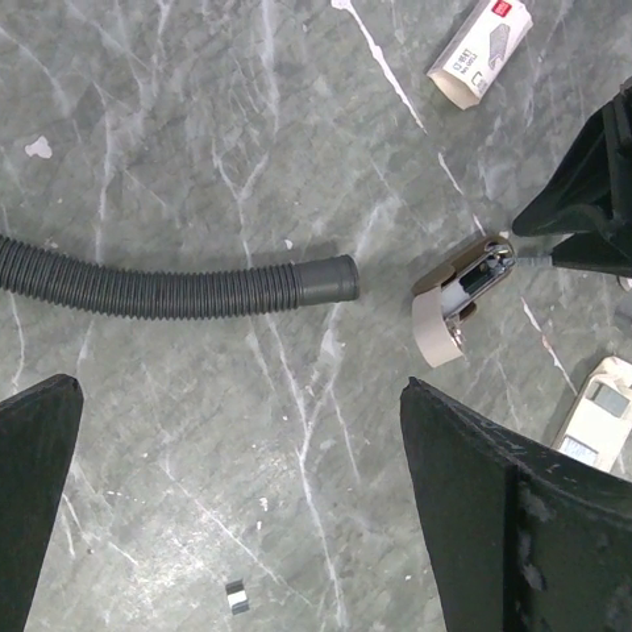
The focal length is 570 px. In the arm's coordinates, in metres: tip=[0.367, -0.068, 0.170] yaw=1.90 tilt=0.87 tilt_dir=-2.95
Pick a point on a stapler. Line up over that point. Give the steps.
Stapler: pixel (457, 294)
Spot straight below the gripper: (202, 342)
Error right in the picture ≈ 0.137 m
Error up in the picture ≈ 0.028 m
Picture right, in the arm's axes = (cos(yaw), sin(yaw)) = (cos(1.90), sin(1.90)) = (-0.323, 0.946)
Picture up, in the arm's axes = (-sin(yaw), cos(yaw)) = (-0.946, -0.323)
Move = error right × picture right + error up × picture up = 0.137 × (-0.323, 0.946) + 0.028 × (-0.946, -0.323) = (-0.071, 0.121) m
Target = tip + move = (0.367, -0.068) + (-0.071, 0.121) = (0.296, 0.053) m
Distance to move = √((-0.071)² + 0.121²) = 0.140 m
Already lined up (within 0.02 m)? 0.140 ≥ 0.02, so no
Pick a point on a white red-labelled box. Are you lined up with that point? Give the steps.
White red-labelled box: pixel (482, 45)
Spot straight below the gripper: (202, 342)
Error right in the picture ≈ 0.145 m
Error up in the picture ≈ 0.160 m
Picture right, in the arm's axes = (cos(yaw), sin(yaw)) = (cos(1.90), sin(1.90)) = (-0.323, 0.946)
Picture up, in the arm's axes = (-sin(yaw), cos(yaw)) = (-0.946, -0.323)
Move = error right × picture right + error up × picture up = 0.145 × (-0.323, 0.946) + 0.160 × (-0.946, -0.323) = (-0.198, 0.085) m
Target = tip + move = (0.367, -0.068) + (-0.198, 0.085) = (0.169, 0.017) m
Distance to move = √((-0.198)² + 0.085²) = 0.215 m
Lined up (within 0.02 m)? 0.215 ≥ 0.02, so no
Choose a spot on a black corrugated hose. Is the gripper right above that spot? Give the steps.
Black corrugated hose: pixel (33, 263)
Spot straight below the gripper: (202, 342)
Error right in the picture ≈ -0.081 m
Error up in the picture ≈ 0.038 m
Picture right, in the arm's axes = (cos(yaw), sin(yaw)) = (cos(1.90), sin(1.90)) = (-0.323, 0.946)
Picture up, in the arm's axes = (-sin(yaw), cos(yaw)) = (-0.946, -0.323)
Move = error right × picture right + error up × picture up = -0.081 × (-0.323, 0.946) + 0.038 × (-0.946, -0.323) = (-0.010, -0.089) m
Target = tip + move = (0.367, -0.068) + (-0.010, -0.089) = (0.357, -0.157) m
Distance to move = √((-0.010)² + (-0.089)²) = 0.090 m
Lined up (within 0.02 m)? 0.090 ≥ 0.02, so no
